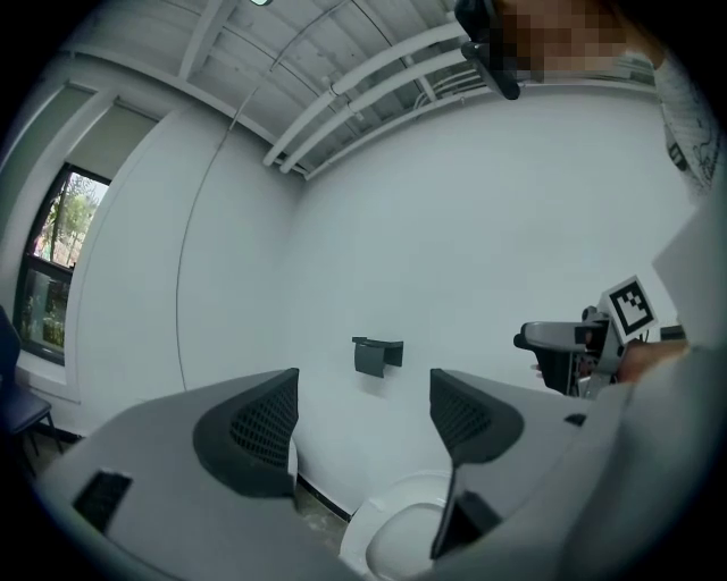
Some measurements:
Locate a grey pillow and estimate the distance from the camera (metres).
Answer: grey pillow not visible
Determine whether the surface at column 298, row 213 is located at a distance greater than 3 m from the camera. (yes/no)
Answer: no
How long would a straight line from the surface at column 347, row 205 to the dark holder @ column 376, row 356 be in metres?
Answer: 0.97 m
